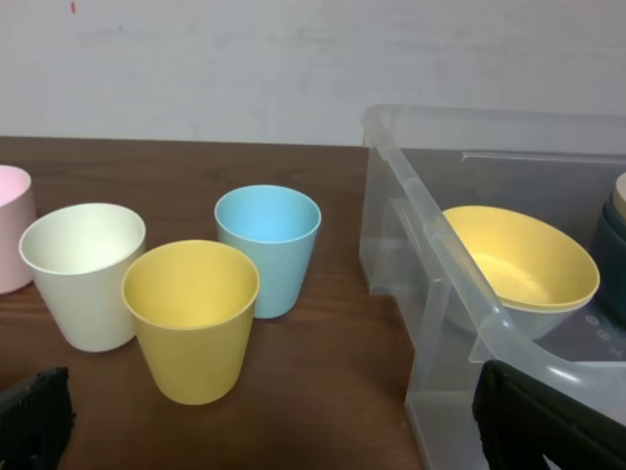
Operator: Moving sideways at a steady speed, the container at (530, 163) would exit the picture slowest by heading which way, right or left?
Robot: left
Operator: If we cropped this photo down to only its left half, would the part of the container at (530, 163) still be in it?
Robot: no
